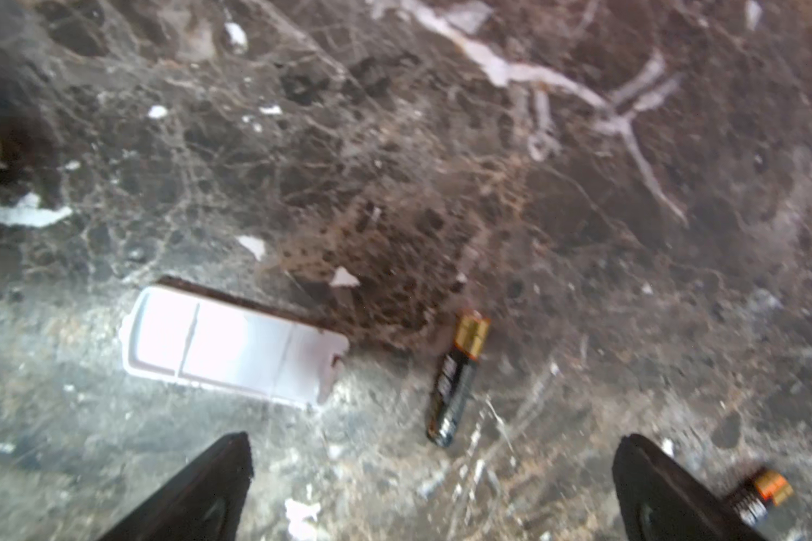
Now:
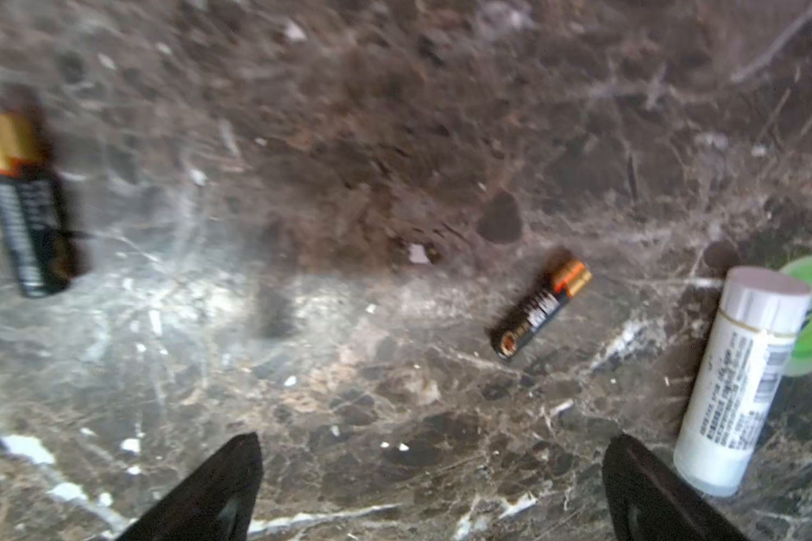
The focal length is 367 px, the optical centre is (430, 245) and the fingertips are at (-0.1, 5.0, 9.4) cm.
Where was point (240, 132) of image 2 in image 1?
[591, 343]
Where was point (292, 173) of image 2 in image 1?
[611, 375]
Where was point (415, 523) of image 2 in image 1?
out of view
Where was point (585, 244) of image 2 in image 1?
[778, 460]
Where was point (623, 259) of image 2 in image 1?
[800, 476]
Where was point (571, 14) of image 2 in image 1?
[803, 303]
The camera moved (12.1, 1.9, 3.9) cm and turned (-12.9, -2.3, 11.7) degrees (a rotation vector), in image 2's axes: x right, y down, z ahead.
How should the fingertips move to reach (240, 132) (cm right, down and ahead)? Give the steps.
Match in image 1: (591, 343)
Lens distortion: small
Corrected for the turn = (591, 343) rotated by (12.9, 2.3, -11.7) degrees = (613, 224)
Parallax in x = 613 − 240 = 373 px
Pixels from centre = 613 − 430 = 183 px
Depth = (focal length × move right − pixels from centre × move ahead) / parallax = (367 × 12.1 − 183 × 3.9) / 373 = (4440.7 − 713.7) / 373 = 3727 / 373 = 10.0 cm
Right of the camera ≈ -5.2 cm
Down from the camera ≈ -2.9 cm
From the fingertips = (right, down, depth) − fingertips = (-5.2, -2.9, 10.0) − (-0.1, 5.0, 9.4) = (-5.1, -7.9, 0.6) cm
Would closing now pinch that exact spot? no
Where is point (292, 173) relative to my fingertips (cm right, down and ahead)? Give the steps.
Match in image 1: (611, 375)
Lens distortion: small
Corrected for the turn = (611, 375) rotated by (12.9, 2.3, -11.7) degrees = (636, 251)
Parallax in x = 636 − 292 = 344 px
Pixels from centre = 636 − 430 = 206 px
Depth = (focal length × move right − pixels from centre × move ahead) / parallax = (367 × 12.1 − 206 × 3.9) / 344 = (4440.7 − 803.4) / 344 = 3637.3 / 344 = 10.6 cm
Right of the camera = (x − centre x) × depth / focal length = (292 − 430) × 10.6 / 367 = -4.0 cm
Down from the camera = (y − centre y) × depth / focal length = (173 − 245) × 10.6 / 367 = -2.1 cm
From the fingertips = (right, down, depth) − fingertips = (-4.0, -2.1, 10.6) − (-0.1, 5.0, 9.4) = (-3.9, -7.1, 1.2) cm
Would closing now pinch that exact spot? no
